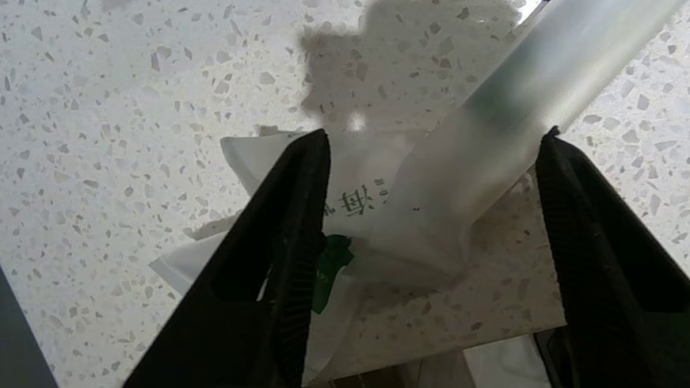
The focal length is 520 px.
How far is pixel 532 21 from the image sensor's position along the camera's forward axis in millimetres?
145

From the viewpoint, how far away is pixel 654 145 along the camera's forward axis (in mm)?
145

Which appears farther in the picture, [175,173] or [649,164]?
[175,173]

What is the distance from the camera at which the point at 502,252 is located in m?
0.17

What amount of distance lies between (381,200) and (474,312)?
0.184ft

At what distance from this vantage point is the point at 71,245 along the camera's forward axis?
205mm

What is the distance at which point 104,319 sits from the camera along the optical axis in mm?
210

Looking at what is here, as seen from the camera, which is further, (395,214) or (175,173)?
(175,173)

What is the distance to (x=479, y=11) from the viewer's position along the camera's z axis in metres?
0.15

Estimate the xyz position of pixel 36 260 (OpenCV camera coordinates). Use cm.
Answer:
(-11.9, 2.5, 21.1)

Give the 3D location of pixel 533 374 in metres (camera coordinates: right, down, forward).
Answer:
(0.433, 0.416, 1.160)

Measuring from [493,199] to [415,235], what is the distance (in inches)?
1.05

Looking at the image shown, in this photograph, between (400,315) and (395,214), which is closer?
(395,214)

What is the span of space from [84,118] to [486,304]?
0.15m

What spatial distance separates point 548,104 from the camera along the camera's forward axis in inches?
5.57

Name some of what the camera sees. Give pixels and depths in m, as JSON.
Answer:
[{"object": "sachet", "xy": [352, 199], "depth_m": 0.148}, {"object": "counter", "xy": [81, 42], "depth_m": 0.183}, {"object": "tube", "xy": [558, 57], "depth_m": 0.138}]

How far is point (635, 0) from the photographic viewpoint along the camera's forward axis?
134 mm

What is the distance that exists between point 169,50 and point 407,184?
93 millimetres
